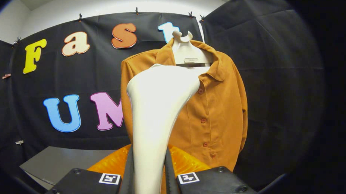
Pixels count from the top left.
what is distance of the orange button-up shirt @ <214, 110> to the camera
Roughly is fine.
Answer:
0.36 meters
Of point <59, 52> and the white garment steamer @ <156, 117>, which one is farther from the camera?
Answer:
point <59, 52>
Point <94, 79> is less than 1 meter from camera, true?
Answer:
yes
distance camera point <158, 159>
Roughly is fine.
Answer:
0.11 meters
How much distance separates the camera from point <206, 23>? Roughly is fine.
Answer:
1.04 meters
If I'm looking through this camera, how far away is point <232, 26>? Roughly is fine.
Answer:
0.74 meters
